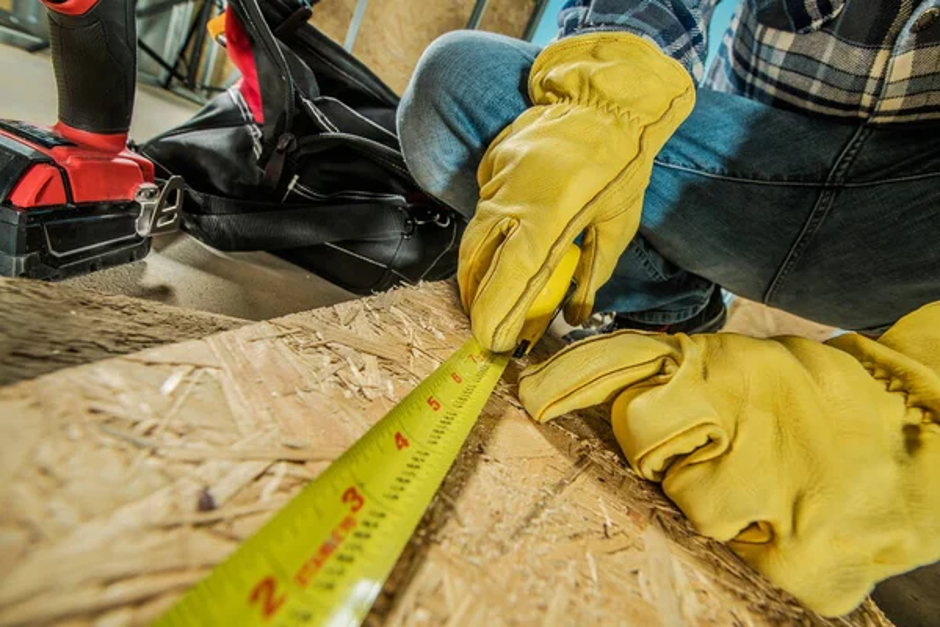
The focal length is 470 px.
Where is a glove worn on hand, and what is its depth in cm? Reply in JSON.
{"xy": [567, 177], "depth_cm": 28.8}
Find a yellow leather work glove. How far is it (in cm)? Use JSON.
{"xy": [779, 444], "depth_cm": 22.3}
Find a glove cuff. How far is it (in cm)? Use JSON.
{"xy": [613, 77], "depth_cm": 30.6}
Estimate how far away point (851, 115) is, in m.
0.352
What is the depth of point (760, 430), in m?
0.224
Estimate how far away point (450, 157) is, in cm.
41.8
